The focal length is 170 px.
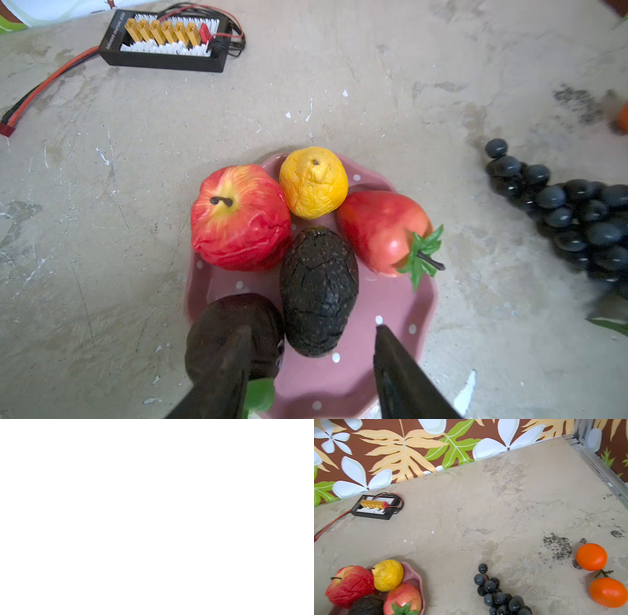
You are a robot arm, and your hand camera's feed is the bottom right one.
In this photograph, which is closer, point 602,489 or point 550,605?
point 550,605

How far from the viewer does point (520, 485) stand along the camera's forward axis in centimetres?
45.1

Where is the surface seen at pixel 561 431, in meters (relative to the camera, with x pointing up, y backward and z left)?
(0.251, -0.571, -0.287)

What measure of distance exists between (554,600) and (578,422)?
1.680 feet

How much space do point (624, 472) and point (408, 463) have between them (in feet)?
2.002

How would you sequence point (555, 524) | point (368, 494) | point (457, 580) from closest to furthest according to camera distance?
1. point (457, 580)
2. point (555, 524)
3. point (368, 494)

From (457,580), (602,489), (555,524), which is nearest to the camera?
(457,580)

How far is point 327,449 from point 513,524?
22.40 inches

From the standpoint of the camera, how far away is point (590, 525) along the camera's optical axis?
1.120ft

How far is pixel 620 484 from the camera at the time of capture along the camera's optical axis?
435mm

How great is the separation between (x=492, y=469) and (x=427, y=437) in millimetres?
211

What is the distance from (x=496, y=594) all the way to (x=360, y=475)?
0.580 meters

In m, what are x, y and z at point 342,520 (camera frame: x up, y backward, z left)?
(-0.011, -0.518, 0.390)

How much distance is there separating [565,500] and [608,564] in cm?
15.4

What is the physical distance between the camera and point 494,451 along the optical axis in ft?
1.926

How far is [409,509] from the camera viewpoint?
1.595ft

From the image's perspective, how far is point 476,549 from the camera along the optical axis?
0.360 meters

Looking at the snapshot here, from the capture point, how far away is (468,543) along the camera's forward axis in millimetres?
374

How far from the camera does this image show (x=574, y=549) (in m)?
0.318

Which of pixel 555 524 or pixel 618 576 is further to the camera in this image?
pixel 555 524

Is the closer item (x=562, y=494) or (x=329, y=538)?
(x=562, y=494)

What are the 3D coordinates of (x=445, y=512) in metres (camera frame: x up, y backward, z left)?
(0.008, -0.446, 0.065)

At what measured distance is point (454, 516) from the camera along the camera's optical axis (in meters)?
0.432
